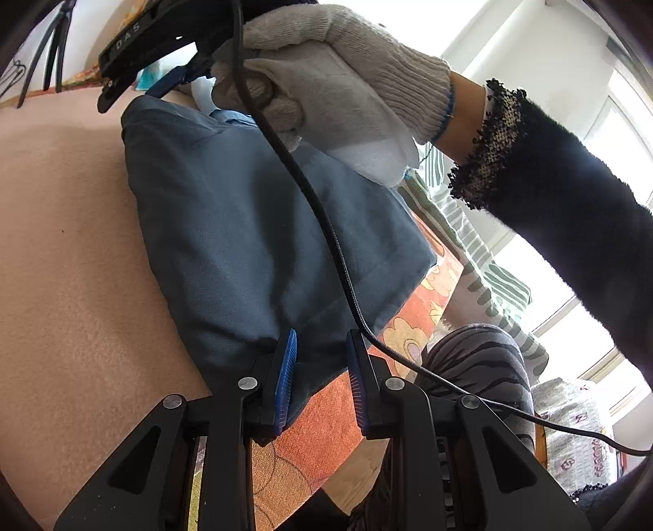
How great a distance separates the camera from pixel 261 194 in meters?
0.168

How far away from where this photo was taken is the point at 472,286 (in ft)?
1.685

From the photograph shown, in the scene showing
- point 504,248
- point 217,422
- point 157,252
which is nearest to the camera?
point 217,422

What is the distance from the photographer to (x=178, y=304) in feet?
0.342

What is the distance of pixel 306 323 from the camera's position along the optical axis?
12.9 centimetres

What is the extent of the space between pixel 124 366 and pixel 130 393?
13 millimetres

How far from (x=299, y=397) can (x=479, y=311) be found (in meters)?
0.573

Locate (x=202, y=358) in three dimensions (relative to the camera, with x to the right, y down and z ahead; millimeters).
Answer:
(-54, 38, 97)

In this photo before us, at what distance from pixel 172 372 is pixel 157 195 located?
102 mm

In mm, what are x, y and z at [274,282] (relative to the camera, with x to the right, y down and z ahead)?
(-27, 6, 135)

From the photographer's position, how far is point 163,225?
0.116 meters

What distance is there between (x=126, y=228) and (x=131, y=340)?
0.257 ft

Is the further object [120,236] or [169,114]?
[169,114]

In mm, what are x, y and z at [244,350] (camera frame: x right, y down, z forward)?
(-36, 35, 105)

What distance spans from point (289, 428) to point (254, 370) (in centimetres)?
5.1

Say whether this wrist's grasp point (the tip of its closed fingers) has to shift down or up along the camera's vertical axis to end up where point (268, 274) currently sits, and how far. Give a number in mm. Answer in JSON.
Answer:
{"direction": "up", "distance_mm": 33}

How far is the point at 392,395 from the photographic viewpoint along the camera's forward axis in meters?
0.069

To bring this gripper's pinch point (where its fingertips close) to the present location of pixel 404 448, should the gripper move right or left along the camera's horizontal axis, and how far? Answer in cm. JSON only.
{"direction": "right", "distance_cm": 2.0}

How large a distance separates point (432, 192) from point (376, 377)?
1.004 m

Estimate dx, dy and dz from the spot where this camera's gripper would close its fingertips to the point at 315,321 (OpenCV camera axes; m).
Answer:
(-0.005, -0.009, 0.001)

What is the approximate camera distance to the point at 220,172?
0.522 feet

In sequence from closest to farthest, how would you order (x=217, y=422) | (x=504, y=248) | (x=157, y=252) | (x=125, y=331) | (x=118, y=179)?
(x=217, y=422) → (x=125, y=331) → (x=157, y=252) → (x=118, y=179) → (x=504, y=248)

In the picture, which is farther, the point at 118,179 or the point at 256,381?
the point at 118,179

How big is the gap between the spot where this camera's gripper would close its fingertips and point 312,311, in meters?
0.015

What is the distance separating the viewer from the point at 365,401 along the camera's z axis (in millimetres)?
70

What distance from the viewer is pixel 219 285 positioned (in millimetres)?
113
